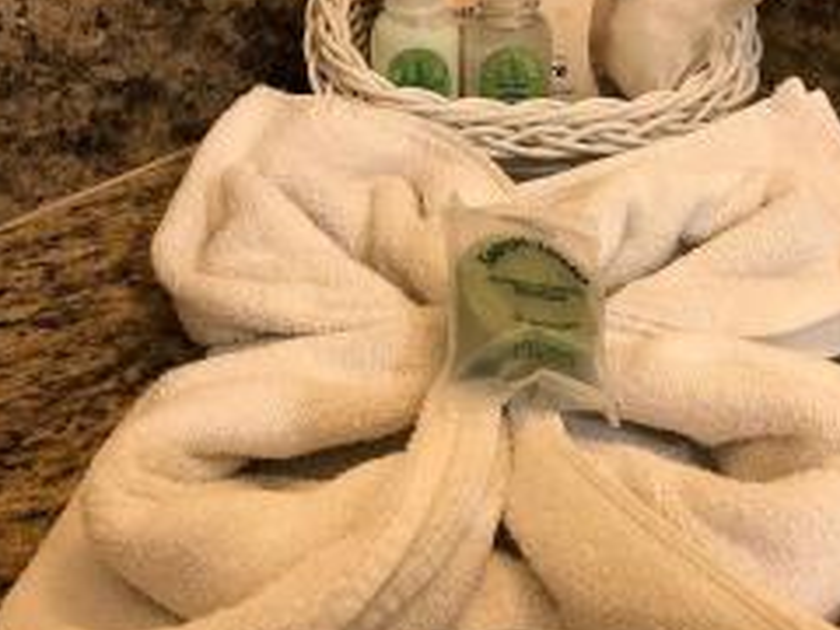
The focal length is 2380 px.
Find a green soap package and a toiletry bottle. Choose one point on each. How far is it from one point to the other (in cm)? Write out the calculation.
Green soap package: at (526, 306), depth ≈ 82.2 cm
Toiletry bottle: at (509, 29), depth ≈ 103.2 cm
Offset across the image ≈ 11.2 cm
Depth offset = 103.2 − 82.2 = 21.0 cm
Distance = √(offset across the image² + depth offset²) = √(11.2² + 21.0²) = 23.8 cm
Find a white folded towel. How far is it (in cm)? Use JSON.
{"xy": [593, 516], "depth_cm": 76.4}
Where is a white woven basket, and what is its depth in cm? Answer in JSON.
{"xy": [523, 120], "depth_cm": 99.0}
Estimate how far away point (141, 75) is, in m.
1.091
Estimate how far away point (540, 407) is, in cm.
81.9
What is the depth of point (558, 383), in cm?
81.7
